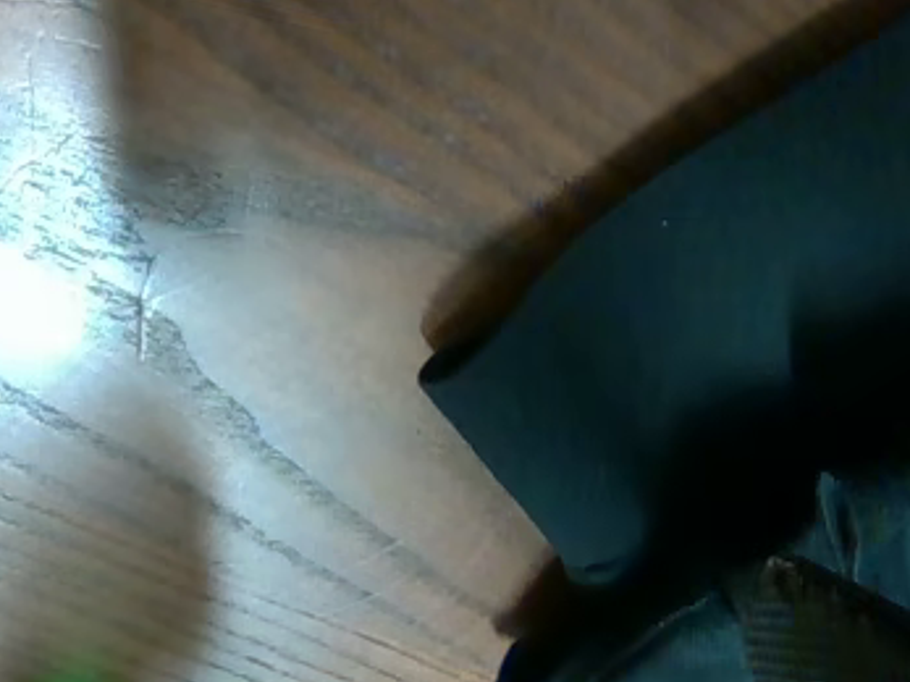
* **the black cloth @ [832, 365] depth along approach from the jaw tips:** 8 centimeters.
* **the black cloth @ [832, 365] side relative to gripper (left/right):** Right.
